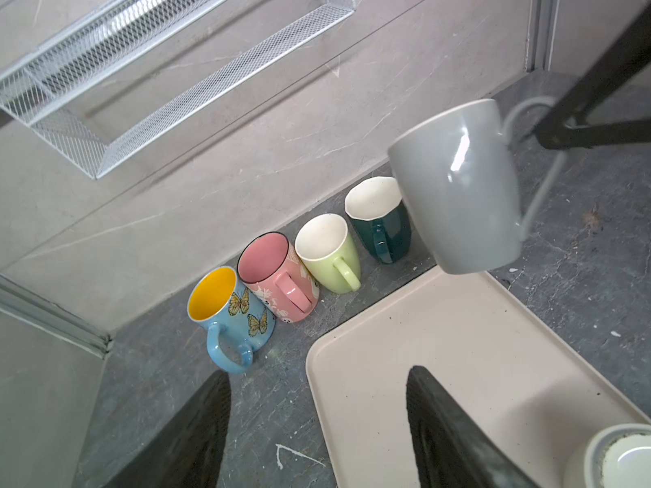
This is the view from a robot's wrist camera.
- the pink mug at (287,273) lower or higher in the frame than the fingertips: Higher.
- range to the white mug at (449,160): 17.5 centimetres.
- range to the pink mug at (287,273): 36.7 centimetres.
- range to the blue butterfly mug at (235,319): 38.2 centimetres.
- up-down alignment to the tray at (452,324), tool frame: Down: 16.2 centimetres.
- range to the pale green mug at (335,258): 36.7 centimetres.
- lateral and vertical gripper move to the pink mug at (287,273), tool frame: Left: 4.1 centimetres / down: 12.3 centimetres.
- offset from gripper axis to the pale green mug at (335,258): Right: 2.4 centimetres / down: 10.6 centimetres.
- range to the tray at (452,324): 34.2 centimetres.
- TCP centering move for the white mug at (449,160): Right: 8.4 centimetres / up: 4.8 centimetres.
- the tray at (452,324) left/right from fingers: Right: 16.9 centimetres.
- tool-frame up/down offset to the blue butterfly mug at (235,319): Down: 18.5 centimetres.
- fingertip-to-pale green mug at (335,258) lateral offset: Right: 2.4 centimetres.
